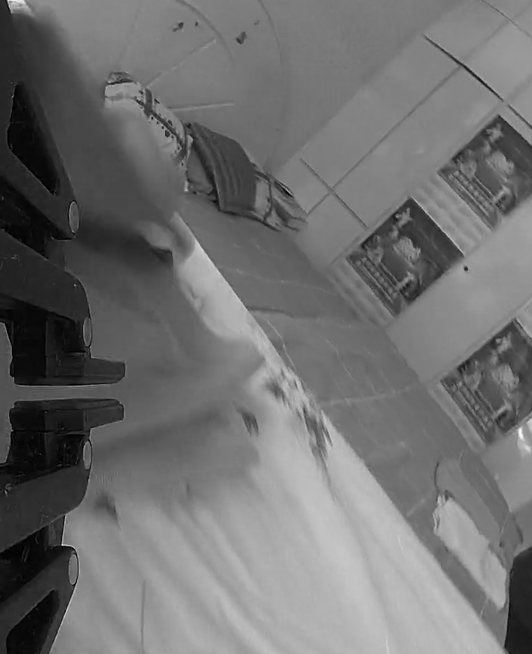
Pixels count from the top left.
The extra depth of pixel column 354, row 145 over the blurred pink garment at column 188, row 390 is 2.18 m.
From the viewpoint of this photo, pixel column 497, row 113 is 2.15 m away.
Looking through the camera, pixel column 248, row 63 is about 1.84 m away.
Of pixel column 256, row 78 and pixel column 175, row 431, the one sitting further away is pixel column 256, row 78.
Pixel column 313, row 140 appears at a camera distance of 2.57 m.
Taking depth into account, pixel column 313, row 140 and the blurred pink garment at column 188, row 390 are 2.50 m apart.
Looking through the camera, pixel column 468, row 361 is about 2.25 m away.
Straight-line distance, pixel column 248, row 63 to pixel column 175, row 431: 1.90 m.
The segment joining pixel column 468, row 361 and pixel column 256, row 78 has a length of 1.51 m.
